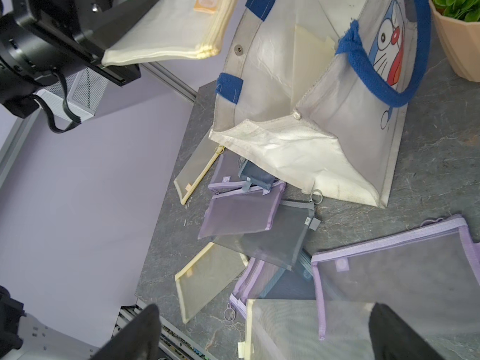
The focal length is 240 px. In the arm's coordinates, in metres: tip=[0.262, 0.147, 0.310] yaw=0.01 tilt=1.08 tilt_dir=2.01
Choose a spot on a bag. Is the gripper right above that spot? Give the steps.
Bag: at (323, 140)
Spot straight below the gripper: (410, 315)
Error right in the image: about -0.016 m
Error up in the image: about 0.158 m
Image right, in the arm's axes = (cos(yaw), sin(yaw)) = (cos(0.01), sin(0.01)) = (1.000, 0.010)
Image up, in the arm's axes = (-sin(yaw), cos(yaw)) = (-0.010, 1.000)
Move = error right * image right + error up * image up = -0.016 * (1.000, 0.010) + 0.158 * (-0.010, 1.000) = (-0.018, 0.158) m
New position = tip + move = (0.262, 0.147) + (-0.018, 0.158) = (0.244, 0.305) m
Length of the move = sqrt((-0.018)^2 + 0.158^2) = 0.159 m
Lined up (within 0.02 m)? 0.159 >= 0.02, so no
